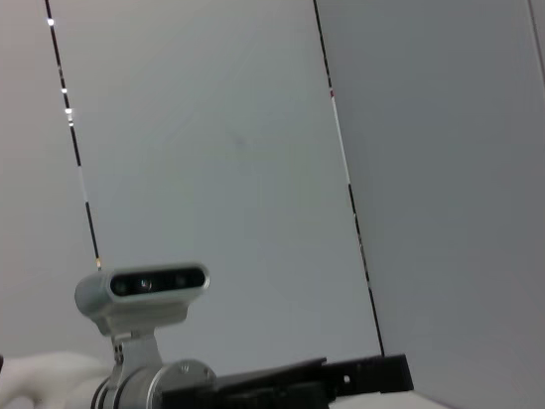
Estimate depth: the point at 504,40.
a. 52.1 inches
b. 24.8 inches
b
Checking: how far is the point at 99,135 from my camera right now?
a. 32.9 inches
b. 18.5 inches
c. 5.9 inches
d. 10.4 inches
a
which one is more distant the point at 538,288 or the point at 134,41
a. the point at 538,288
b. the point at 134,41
b
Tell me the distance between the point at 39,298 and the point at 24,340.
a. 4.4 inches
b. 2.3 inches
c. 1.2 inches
b
